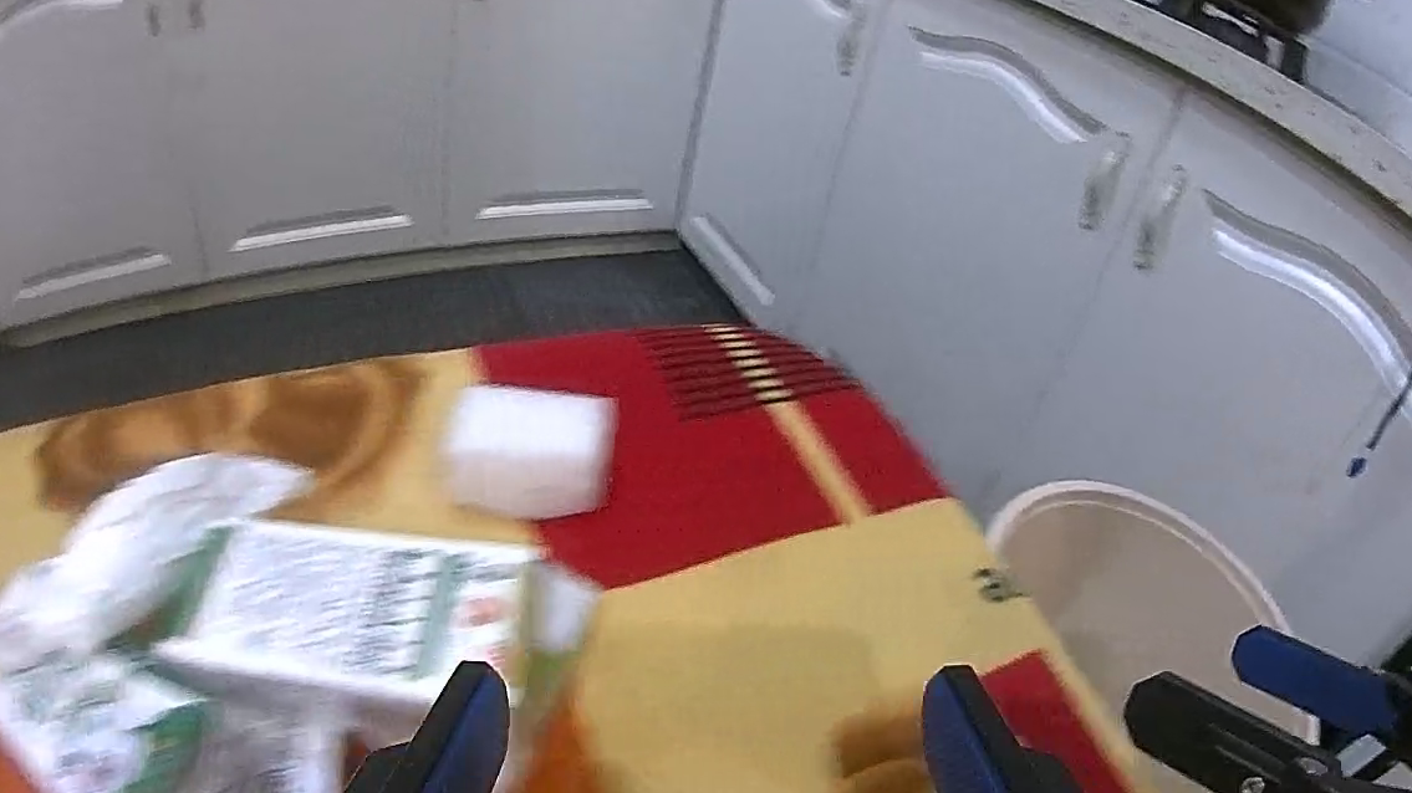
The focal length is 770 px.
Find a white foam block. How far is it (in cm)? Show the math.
Pixel: (530, 445)
Edges: (442, 446), (611, 464)
Size in pixels = √((611 − 442)² + (464 − 446)²) = 170 px
Real size ≈ 6.2 cm
Distance = focal length × real size ÷ size in pixels = 770 × 6.2 ÷ 170 = 28.1 cm
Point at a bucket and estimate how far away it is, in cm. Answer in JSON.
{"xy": [1196, 578], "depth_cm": 47.9}
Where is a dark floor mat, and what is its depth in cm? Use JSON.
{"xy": [351, 328], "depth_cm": 117.3}
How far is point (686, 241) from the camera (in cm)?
153.0
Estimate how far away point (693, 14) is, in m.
1.152
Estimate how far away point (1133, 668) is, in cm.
53.2
